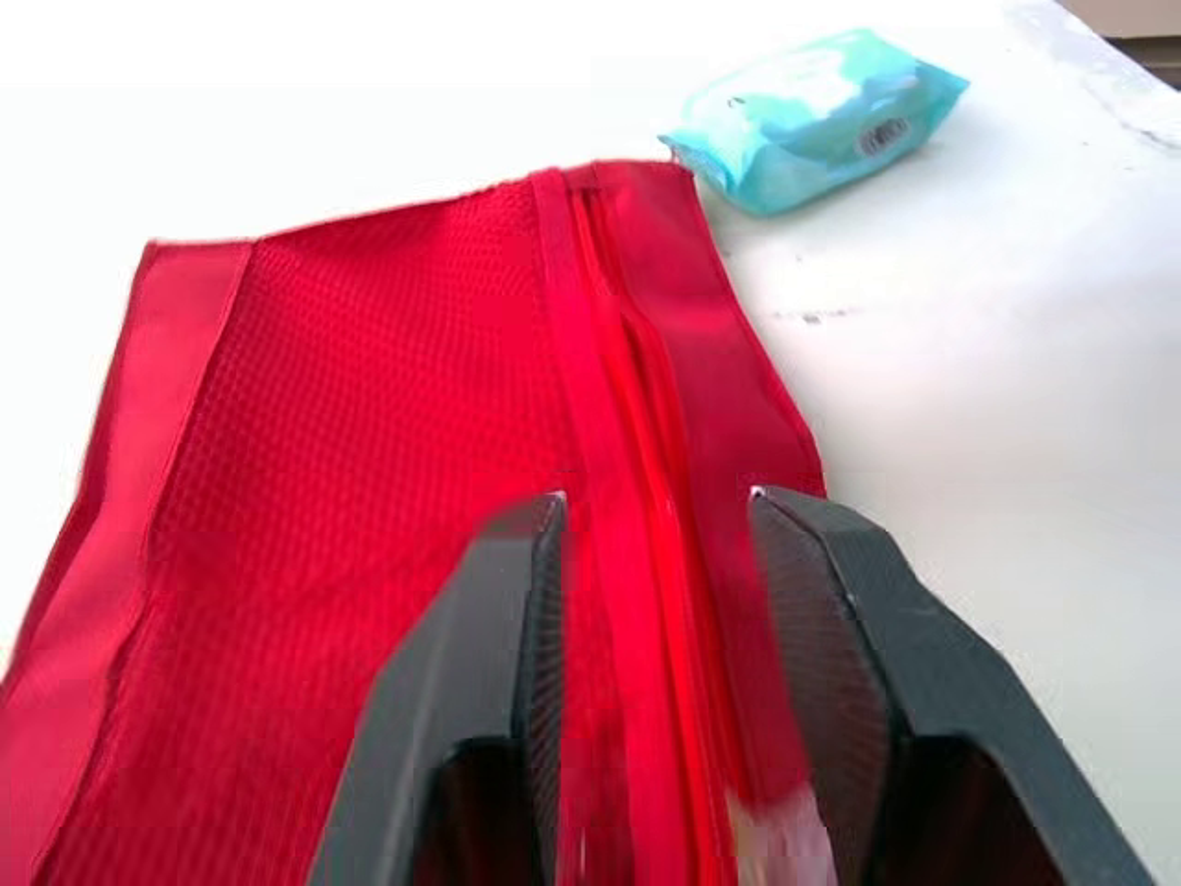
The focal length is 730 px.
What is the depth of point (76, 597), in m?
0.158
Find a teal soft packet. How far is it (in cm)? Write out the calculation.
Position in the image: (814, 119)
Edge pixels: (693, 171), (933, 66)
Size in the image = sqrt((933 - 693)^2 + (171 - 66)^2) = 262 px
Physical size: about 8.0 cm
Distance from the camera = focal length * physical size / size in the image = 730 * 8.0 / 262 = 22.3 cm
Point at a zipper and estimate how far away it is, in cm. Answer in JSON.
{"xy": [637, 364], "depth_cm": 16.5}
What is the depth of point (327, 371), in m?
0.194
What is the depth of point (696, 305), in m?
0.184
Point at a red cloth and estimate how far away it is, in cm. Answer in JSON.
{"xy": [334, 392], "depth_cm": 18.9}
